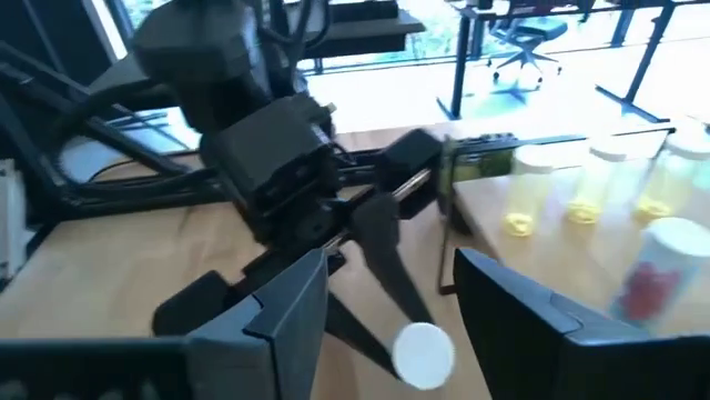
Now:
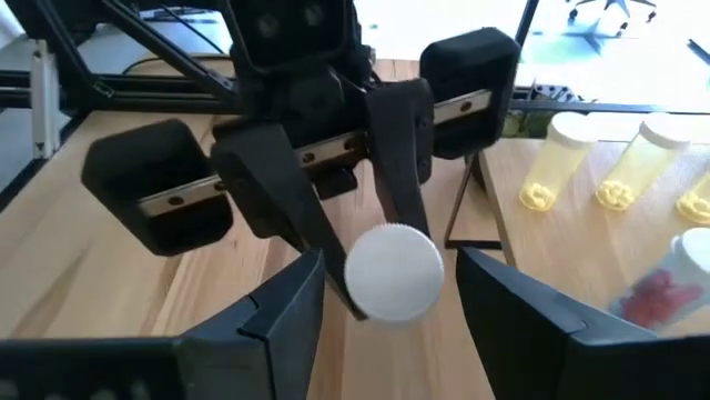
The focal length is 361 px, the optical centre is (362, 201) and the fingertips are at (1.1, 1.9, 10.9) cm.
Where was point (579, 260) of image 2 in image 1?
[570, 272]
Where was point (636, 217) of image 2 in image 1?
[604, 226]
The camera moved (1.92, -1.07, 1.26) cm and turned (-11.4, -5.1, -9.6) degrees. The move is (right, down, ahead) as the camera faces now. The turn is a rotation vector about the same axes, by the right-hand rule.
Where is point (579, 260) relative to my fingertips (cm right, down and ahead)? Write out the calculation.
In image 1: (570, 272)
Lens distortion: small
Corrected for the turn = (570, 272) rotated by (11.4, 5.1, 9.6) degrees = (599, 239)
Disparity in y = 239 − 260 = -21 px
Pixels from centre = 239 − 201 = 38 px
Depth = (focal length × move down − pixels from centre × move ahead) ÷ disparity = (361 × (-1.07) − 38 × 1.26) ÷ (-21) = (-386.27 − 47.88) ÷ (-21) = -434.15 ÷ (-21) = 20.7 cm
Right of the camera ≈ 12.6 cm
Down from the camera ≈ 3.4 cm
From the fingertips = (right, down, depth) − fingertips = (12.6, 3.4, 20.7) − (1.1, 1.9, 10.9) = (11.5, 1.5, 9.8) cm
Would closing now pinch that exact spot? no
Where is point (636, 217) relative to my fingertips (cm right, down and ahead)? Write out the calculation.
In image 1: (604, 226)
Lens distortion: small, but the shift is too small to rely on once the turn is undone
Depth by eye ≈ 23.3 cm
Right of the camera ≈ 17.9 cm
Down from the camera ≈ 1.1 cm
From the fingertips = (right, down, depth) − fingertips = (17.9, 1.1, 23.3) − (1.1, 1.9, 10.9) = (16.8, -0.8, 12.4) cm
Would closing now pinch that exact spot? no
